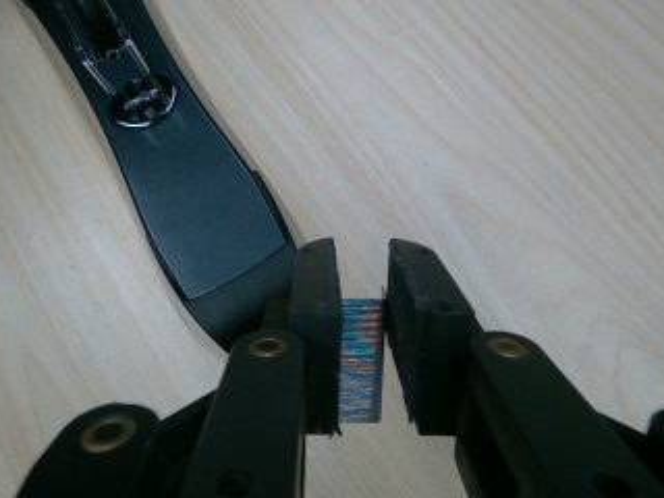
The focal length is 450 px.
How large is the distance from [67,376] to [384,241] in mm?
136

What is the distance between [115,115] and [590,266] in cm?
20.2

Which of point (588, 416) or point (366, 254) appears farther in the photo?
point (366, 254)

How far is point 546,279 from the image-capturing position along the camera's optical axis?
0.182 meters

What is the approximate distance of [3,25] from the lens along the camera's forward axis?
0.688 feet

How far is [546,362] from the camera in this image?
0.221 feet

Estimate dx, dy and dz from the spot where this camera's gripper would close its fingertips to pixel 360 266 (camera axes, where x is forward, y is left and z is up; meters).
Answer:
(0.070, -0.005, -0.001)

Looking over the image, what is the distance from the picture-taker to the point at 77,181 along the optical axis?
0.192m

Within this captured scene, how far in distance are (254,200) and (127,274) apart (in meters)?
0.062

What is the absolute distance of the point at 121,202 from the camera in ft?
0.622

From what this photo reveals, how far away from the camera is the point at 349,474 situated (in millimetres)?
165

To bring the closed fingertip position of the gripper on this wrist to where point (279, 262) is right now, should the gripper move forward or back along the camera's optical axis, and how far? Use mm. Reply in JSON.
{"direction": "forward", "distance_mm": 56}

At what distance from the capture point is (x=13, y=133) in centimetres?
19.7

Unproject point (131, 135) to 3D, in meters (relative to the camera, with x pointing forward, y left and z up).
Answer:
(0.180, 0.081, 0.046)

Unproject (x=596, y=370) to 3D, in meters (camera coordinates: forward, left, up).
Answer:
(0.174, -0.101, -0.046)

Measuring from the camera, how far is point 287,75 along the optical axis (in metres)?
0.203

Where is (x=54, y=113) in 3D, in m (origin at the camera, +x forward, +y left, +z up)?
(0.199, 0.125, 0.061)

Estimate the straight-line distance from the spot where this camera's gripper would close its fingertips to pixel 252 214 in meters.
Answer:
0.073

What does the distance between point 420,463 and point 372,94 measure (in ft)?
0.501

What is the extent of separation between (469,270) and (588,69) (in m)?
0.110

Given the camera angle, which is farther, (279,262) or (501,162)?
(501,162)

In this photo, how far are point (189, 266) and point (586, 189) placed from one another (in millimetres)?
165

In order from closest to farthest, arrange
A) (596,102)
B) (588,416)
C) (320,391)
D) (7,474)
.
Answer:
1. (588,416)
2. (320,391)
3. (7,474)
4. (596,102)

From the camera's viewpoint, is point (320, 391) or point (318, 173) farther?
point (318, 173)

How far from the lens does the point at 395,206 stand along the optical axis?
0.620ft

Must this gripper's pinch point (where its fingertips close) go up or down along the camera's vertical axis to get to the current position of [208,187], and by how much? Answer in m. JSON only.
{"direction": "up", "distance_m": 0.030}

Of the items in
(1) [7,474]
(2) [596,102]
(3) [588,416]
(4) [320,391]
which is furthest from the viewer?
(2) [596,102]
